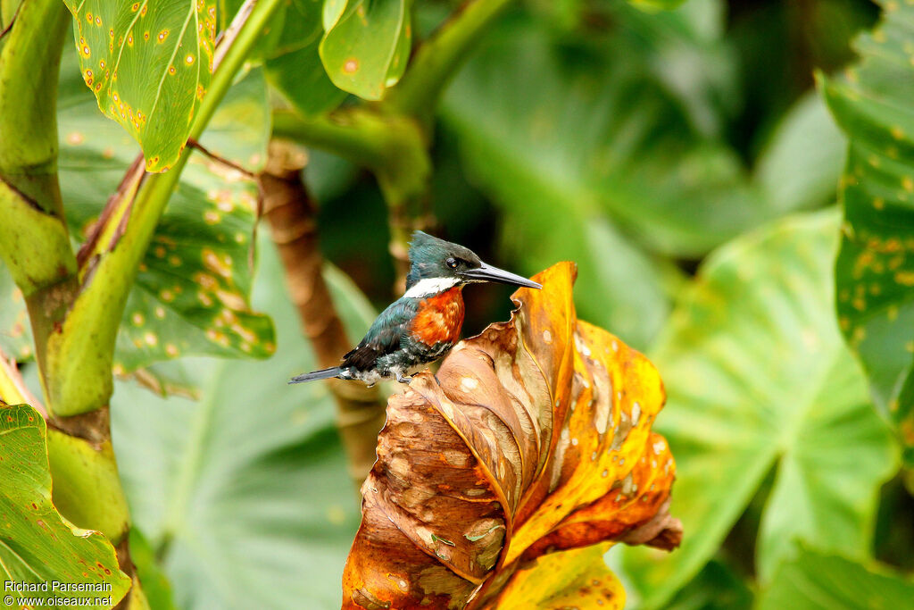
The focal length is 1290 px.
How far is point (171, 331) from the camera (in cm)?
91.0
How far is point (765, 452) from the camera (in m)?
1.332
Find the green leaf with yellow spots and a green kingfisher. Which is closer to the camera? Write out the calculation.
Green leaf with yellow spots: pixel (186, 229), depth ≈ 91.0 cm
Green kingfisher: pixel (419, 314), depth ≈ 73.7 cm
Depths: 73.7 < 91.0
Closer: green kingfisher
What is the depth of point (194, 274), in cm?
91.3
